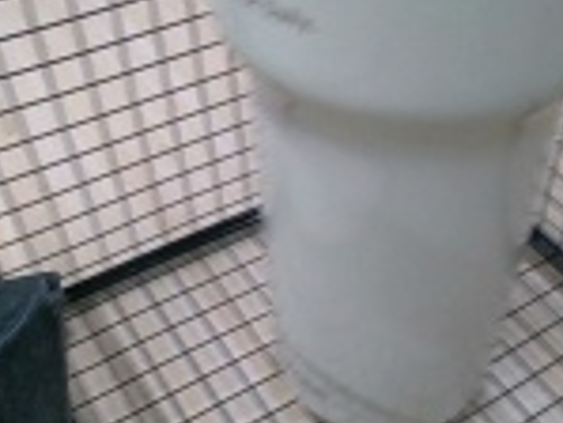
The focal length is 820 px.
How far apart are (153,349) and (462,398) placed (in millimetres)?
117

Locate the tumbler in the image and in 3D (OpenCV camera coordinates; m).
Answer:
(421,122), at (0.028, -0.018, 0.165)

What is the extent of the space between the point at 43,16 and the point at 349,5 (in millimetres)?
375

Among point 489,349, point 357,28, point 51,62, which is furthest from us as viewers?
point 51,62

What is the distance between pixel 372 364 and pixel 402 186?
0.245ft

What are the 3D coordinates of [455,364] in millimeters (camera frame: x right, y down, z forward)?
(54, 47, 249)

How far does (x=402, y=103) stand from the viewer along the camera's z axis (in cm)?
16.3

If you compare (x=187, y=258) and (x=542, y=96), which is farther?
(x=187, y=258)

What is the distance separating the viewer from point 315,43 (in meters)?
0.161

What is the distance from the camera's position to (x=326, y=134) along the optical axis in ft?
0.599

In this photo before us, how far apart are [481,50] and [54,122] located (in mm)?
303

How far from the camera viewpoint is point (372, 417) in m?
0.265

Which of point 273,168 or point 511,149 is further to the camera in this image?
point 273,168

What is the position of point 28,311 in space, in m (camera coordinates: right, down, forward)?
(-0.026, 0.011, 0.086)

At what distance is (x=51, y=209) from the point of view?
1.211 feet

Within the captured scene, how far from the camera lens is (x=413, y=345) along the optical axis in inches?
9.21

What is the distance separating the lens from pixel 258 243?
1.144ft

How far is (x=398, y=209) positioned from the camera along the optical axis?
0.194 meters
